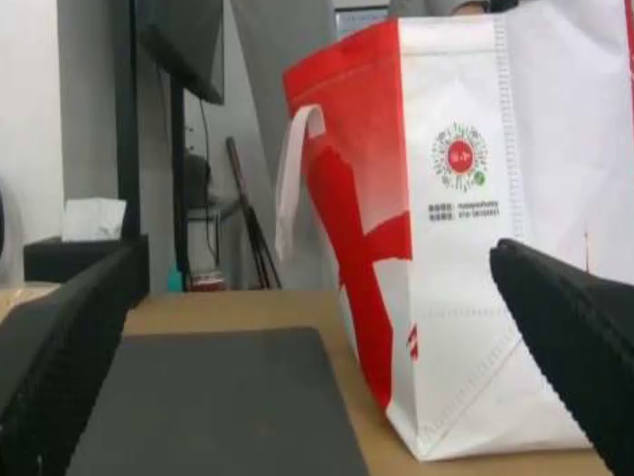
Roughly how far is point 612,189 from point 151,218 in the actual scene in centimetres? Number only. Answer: 119.1
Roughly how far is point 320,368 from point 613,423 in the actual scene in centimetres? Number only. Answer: 51.1
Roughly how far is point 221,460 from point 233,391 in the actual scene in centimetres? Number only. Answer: 12.7
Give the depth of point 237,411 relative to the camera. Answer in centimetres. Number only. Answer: 46.8
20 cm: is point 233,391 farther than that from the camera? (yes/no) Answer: Yes
